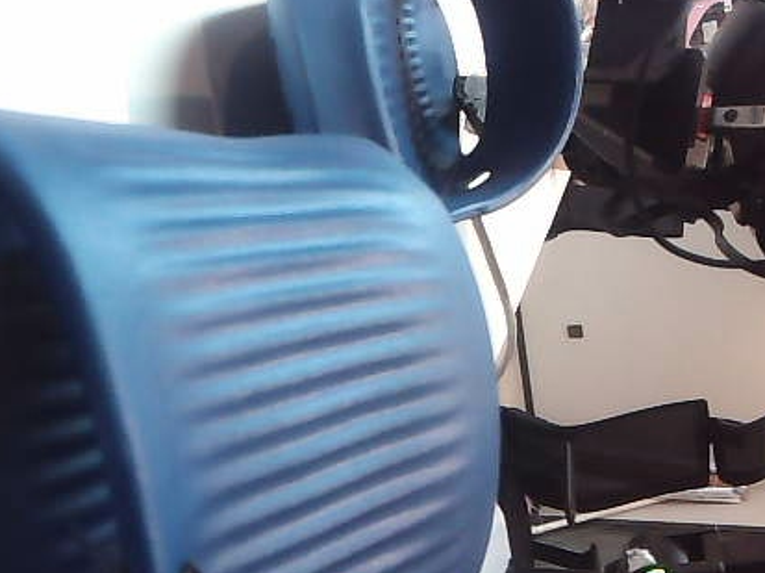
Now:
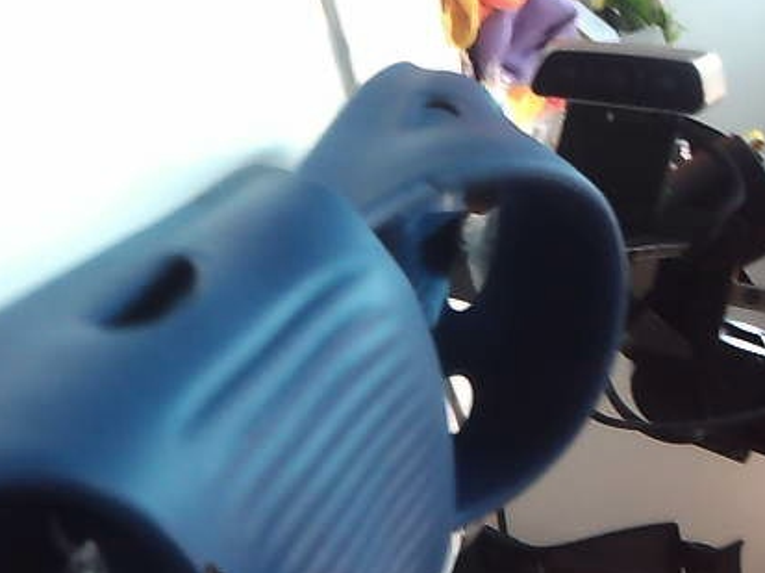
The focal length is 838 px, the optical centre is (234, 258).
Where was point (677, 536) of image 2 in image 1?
[705, 413]
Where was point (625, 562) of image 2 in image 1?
[654, 441]
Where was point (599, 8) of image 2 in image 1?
out of view
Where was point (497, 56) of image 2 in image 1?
out of view
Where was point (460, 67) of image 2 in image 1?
out of view
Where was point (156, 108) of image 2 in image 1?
out of view
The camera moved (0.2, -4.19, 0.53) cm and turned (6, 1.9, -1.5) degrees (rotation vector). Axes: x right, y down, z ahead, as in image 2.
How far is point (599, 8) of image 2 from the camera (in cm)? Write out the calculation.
In image 1: out of view, so can't triangulate
Estimated depth ≈ 133.3 cm
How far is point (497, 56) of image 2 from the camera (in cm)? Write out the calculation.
In image 1: out of view, so can't triangulate
Estimated depth ≈ 83.3 cm
